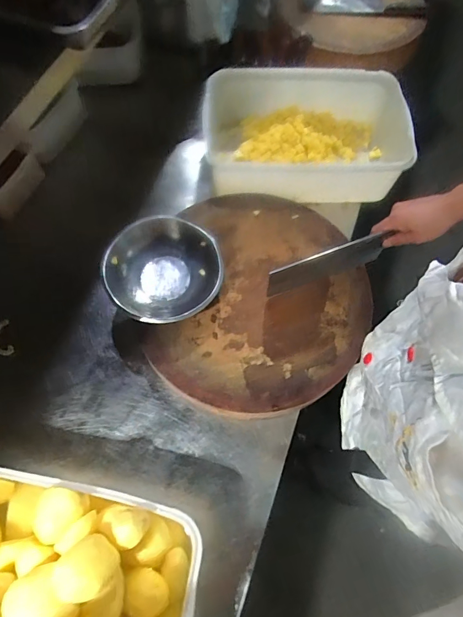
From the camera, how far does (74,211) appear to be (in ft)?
3.75

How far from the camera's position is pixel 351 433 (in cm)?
60.1

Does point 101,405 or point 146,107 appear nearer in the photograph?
point 101,405

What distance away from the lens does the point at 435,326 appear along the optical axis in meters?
0.30

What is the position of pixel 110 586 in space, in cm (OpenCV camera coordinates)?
(-14.8, 34.0, 48.3)

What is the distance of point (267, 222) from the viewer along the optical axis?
80.0cm

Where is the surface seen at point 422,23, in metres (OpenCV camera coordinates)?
(0.512, -0.765, 1.061)

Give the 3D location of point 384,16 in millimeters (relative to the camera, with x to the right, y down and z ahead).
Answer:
(416, -795, 1075)

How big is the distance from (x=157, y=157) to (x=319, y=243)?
0.75 meters

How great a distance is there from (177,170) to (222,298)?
42.3 centimetres

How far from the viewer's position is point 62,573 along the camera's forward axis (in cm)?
45.2

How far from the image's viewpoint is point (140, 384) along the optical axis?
74.0 cm

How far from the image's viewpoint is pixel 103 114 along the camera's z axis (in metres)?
1.09

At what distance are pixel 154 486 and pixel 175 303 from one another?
0.31m

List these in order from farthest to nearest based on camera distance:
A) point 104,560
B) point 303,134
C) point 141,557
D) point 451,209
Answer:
point 303,134 > point 451,209 > point 141,557 > point 104,560

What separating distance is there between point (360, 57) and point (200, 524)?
114.8cm

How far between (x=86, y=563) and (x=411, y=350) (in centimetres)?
43.7

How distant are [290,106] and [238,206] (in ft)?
1.17

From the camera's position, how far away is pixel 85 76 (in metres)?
1.05

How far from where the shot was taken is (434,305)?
0.30 m

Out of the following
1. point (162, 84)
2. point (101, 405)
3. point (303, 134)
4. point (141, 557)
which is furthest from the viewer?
point (162, 84)

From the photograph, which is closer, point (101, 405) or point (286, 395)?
point (286, 395)
